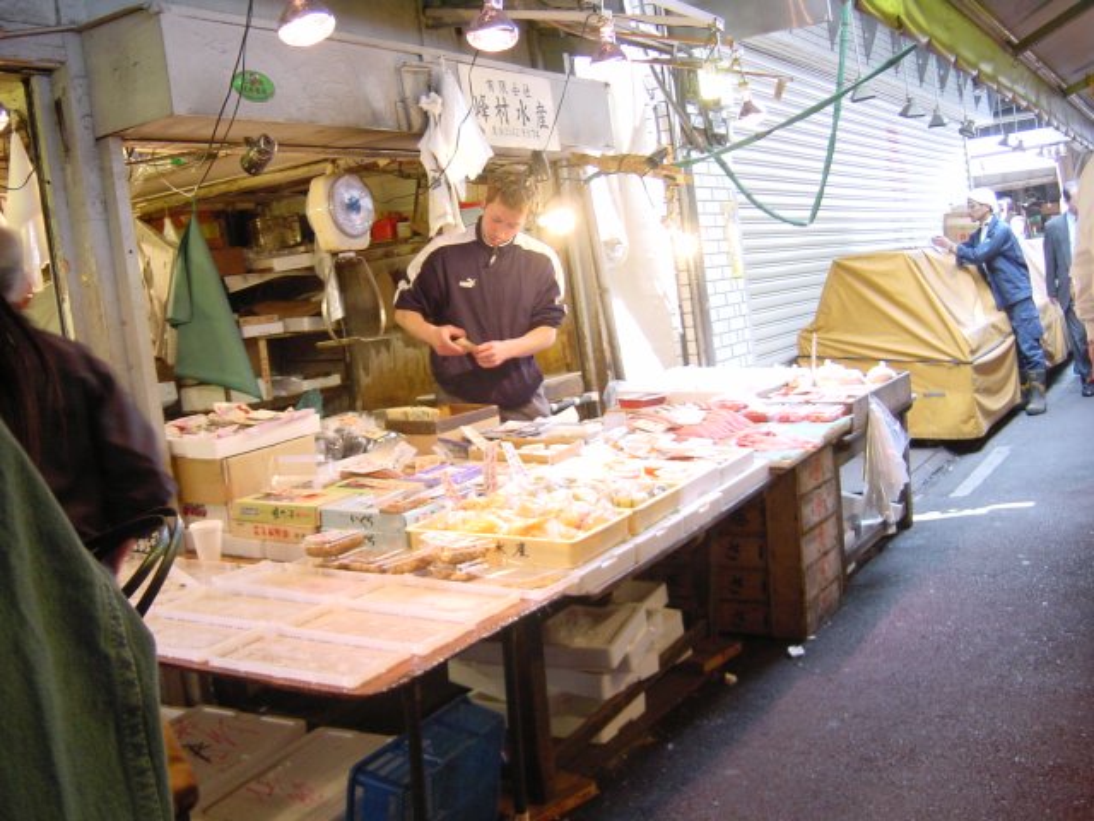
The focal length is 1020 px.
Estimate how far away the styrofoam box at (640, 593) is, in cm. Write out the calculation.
Opposite edges: (612, 591), (669, 598)
Actual size ≈ 28.0 cm
Size in the image = √((669 − 612)² + (598 − 591)²) = 57 px
Depth = focal length × actual size / size in the image = 1020 × 28.0 / 57 = 501.1 cm
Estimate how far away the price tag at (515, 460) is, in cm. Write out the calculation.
Opposite edges: (508, 441), (520, 478)
Actual size ≈ 17.3 cm
Size in the image = √((520 − 508)² + (478 − 441)²) = 39 px
Depth = focal length × actual size / size in the image = 1020 × 17.3 / 39 = 452.5 cm
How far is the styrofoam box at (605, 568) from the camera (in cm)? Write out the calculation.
Opposite edges: (566, 594), (635, 554)
Actual size ≈ 29.2 cm
Size in the image = √((635 − 566)² + (594 − 554)²) = 80 px
Depth = focal length × actual size / size in the image = 1020 × 29.2 / 80 = 372.3 cm
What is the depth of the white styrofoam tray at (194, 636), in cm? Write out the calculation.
Opposite edges: (145, 619), (255, 636)
Actual size ≈ 35.9 cm
Size in the image = √((255 − 145)² + (636 − 619)²) = 111 px
Depth = focal length × actual size / size in the image = 1020 × 35.9 / 111 = 329.9 cm
